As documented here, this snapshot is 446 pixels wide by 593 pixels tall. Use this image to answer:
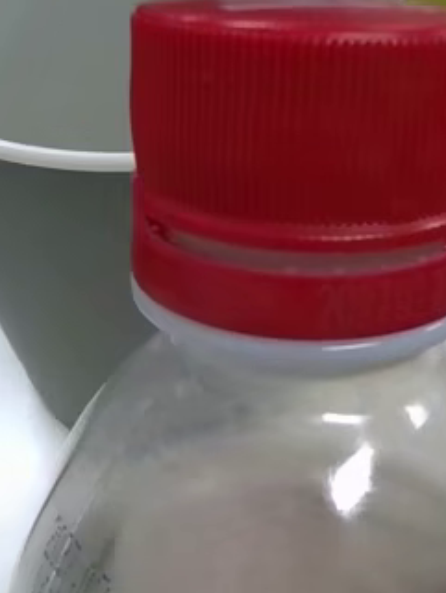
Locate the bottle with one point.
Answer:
(304, 580)

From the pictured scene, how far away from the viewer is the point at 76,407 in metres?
0.379

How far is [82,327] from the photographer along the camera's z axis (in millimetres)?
304

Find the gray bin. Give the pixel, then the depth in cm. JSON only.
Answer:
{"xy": [52, 85], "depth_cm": 39.9}

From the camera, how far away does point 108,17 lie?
391 mm

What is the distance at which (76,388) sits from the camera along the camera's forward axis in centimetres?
35.8

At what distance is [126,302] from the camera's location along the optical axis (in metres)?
0.285

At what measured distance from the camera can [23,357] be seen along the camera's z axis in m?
0.363

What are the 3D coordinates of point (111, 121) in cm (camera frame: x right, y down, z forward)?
(-6.2, -9.8, 42.9)

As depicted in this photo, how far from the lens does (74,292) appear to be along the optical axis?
28.2 cm

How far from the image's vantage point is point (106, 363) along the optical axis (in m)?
0.329
